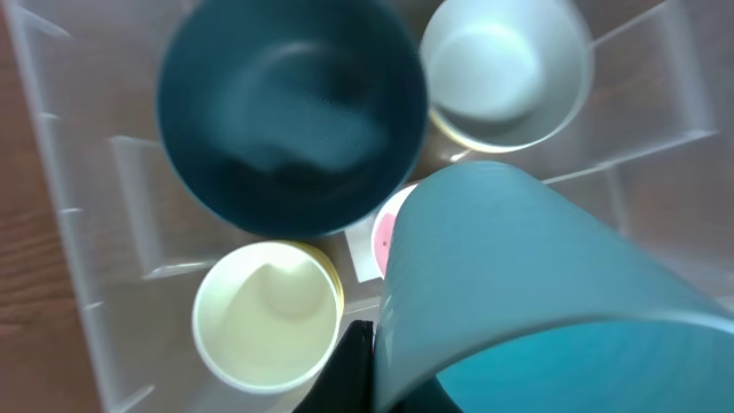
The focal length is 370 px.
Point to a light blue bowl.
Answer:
(539,286)

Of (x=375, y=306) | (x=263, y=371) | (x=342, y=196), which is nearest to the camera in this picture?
(x=263, y=371)

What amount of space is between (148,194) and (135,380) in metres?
0.16

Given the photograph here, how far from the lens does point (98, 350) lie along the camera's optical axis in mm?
322

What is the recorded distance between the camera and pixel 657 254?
32.4 cm

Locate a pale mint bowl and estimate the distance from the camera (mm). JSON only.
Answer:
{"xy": [504, 69], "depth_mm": 302}

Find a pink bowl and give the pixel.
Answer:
(388,234)

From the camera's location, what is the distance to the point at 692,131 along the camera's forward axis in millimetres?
325

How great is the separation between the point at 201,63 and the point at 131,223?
6.84 inches

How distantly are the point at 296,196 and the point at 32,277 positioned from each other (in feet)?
0.83

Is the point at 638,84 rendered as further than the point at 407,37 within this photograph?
Yes

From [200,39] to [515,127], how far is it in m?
0.23

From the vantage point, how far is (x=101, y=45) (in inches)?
12.76

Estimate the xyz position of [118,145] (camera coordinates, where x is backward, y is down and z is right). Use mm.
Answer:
(-324, -55, -221)

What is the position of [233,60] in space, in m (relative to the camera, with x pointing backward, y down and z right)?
(-0.243, -0.096, -0.089)

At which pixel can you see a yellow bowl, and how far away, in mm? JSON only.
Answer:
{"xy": [266, 316], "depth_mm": 260}

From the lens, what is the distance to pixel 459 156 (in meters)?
0.32

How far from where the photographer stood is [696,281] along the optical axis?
0.32 meters

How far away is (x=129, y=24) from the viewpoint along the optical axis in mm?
324

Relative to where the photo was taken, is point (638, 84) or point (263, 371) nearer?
point (263, 371)

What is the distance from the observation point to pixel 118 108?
324mm

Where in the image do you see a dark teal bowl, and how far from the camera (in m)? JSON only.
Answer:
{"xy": [287, 115], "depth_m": 0.283}
